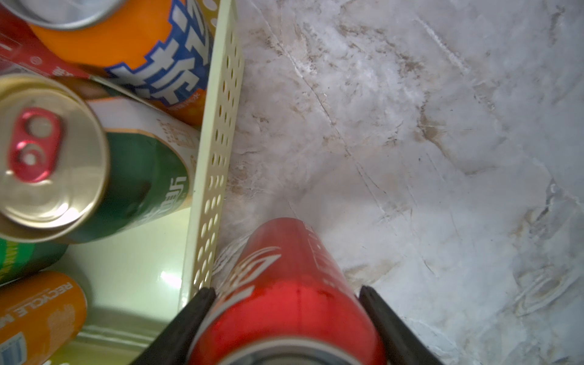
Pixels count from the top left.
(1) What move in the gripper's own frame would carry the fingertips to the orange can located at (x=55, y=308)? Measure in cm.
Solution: 17.9 to the left / 6.3 down / 3.6 forward
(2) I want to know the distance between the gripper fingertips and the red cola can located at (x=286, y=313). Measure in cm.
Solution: 4.0
